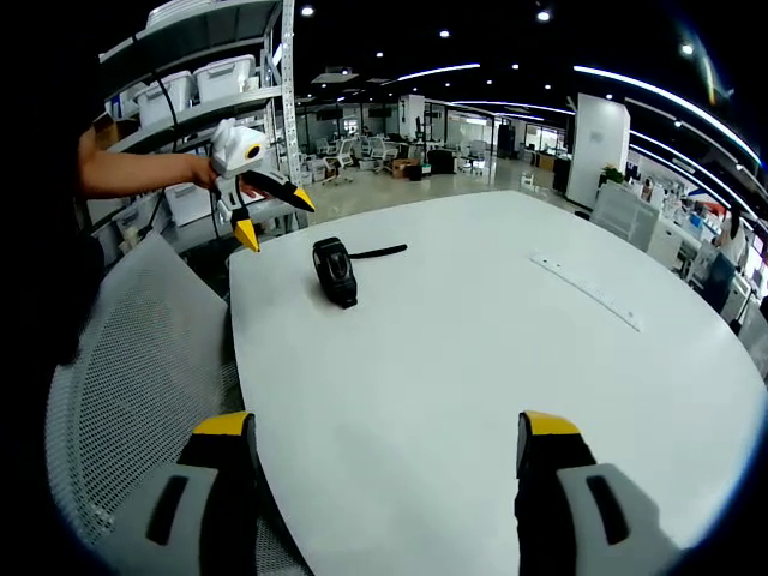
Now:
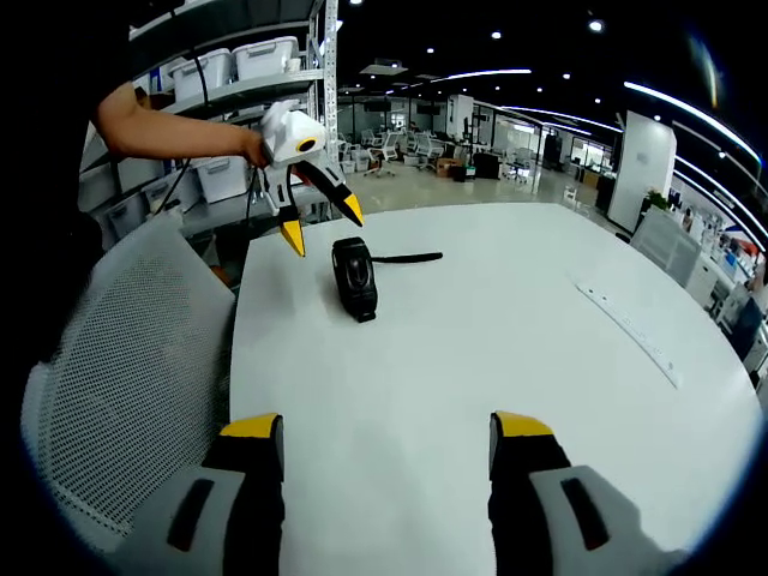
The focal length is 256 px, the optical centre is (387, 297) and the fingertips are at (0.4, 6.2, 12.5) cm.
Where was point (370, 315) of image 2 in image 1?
[353, 301]
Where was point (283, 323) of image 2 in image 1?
[276, 320]
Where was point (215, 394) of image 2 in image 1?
[225, 392]
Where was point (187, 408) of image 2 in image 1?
[202, 408]
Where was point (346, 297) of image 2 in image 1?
[329, 288]
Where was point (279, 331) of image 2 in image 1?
[273, 328]
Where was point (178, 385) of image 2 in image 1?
[190, 388]
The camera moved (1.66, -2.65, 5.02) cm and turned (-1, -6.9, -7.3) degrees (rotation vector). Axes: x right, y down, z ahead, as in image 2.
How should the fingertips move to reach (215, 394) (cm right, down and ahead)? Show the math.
In image 1: (225, 392)
Lens distortion: too large to triangulate
Estimated depth ≈ 24.6 cm
Right of the camera ≈ -21.2 cm
Down from the camera ≈ 11.9 cm
From the fingertips = (right, down, depth) − fingertips = (-21.2, 11.9, 24.6) − (0.4, 6.2, 12.5) = (-21.6, 5.7, 12.1) cm
Would closing now pinch that exact spot? no
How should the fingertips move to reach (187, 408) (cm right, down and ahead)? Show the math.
In image 1: (202, 408)
Lens distortion: too large to triangulate
Estimated depth ≈ 19.1 cm
Right of the camera ≈ -21.4 cm
Down from the camera ≈ 11.9 cm
From the fingertips = (right, down, depth) − fingertips = (-21.4, 11.9, 19.1) − (0.4, 6.2, 12.5) = (-21.8, 5.7, 6.6) cm
Would closing now pinch that exact spot? no
